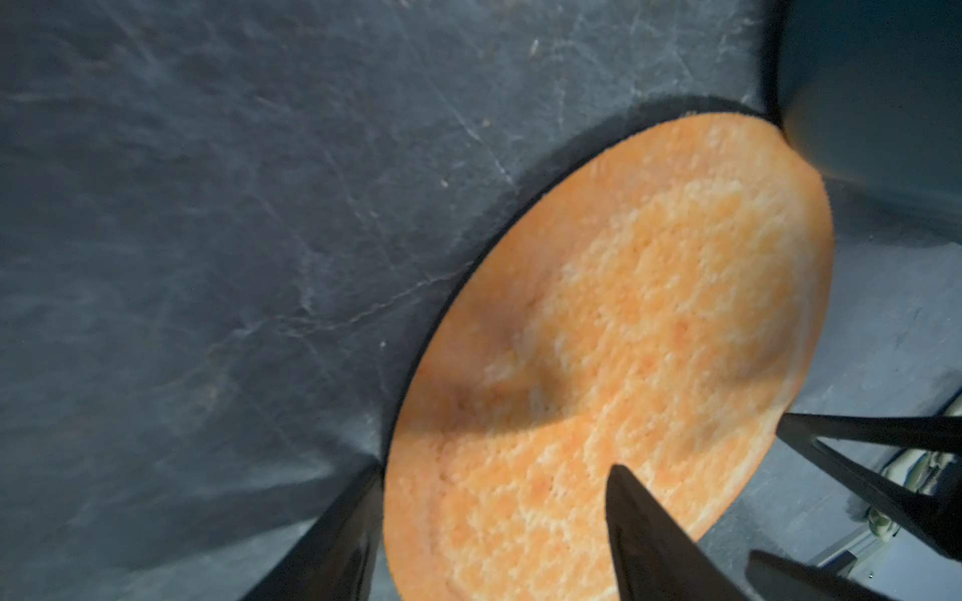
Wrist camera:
Can you tell me the distance from the gripper's fingers to the orange coaster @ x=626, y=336?
approximately 5.9 centimeters
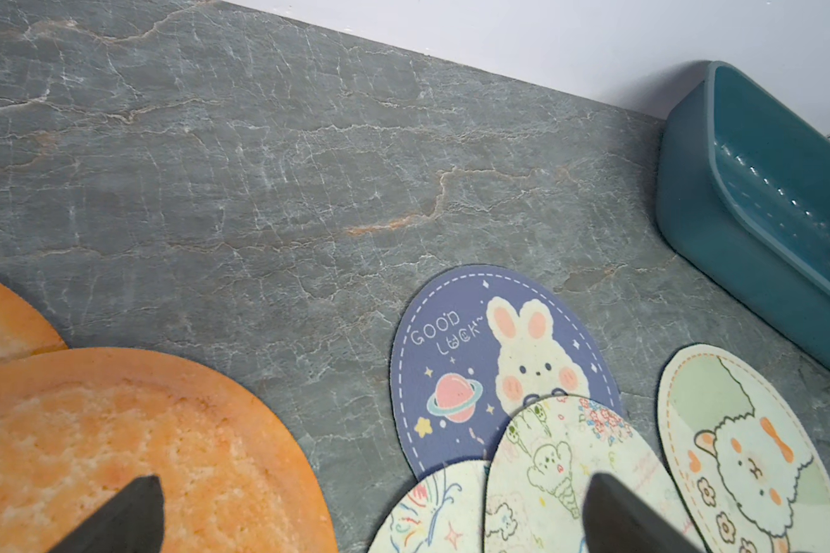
Can you tell me the distance from the gripper's fingers to the rabbit coaster @ x=490, y=350?
approximately 21.4 centimeters
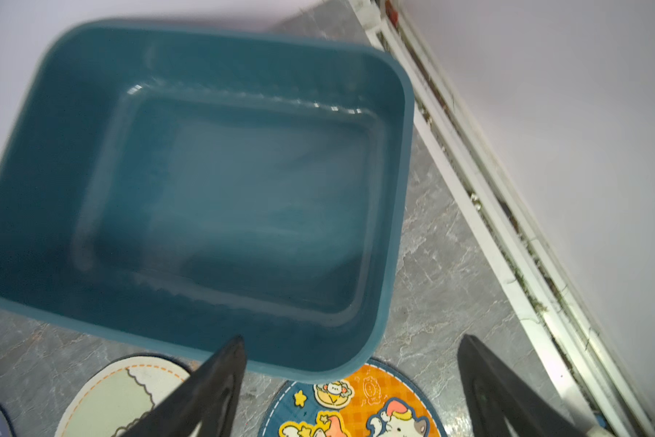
Can you tell me the distance from the gripper's fingers to the blue-and-orange coaster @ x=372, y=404?
approximately 17.3 centimeters
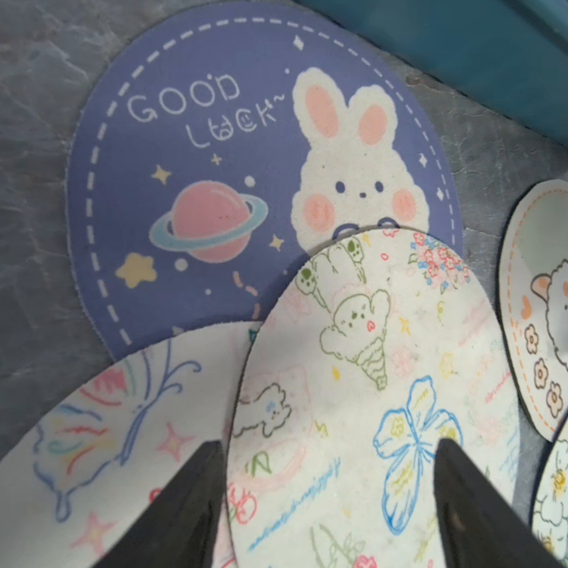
Can you tell me the distance from the gripper's fingers to the rabbit coaster @ x=257, y=143?
approximately 10.8 centimeters
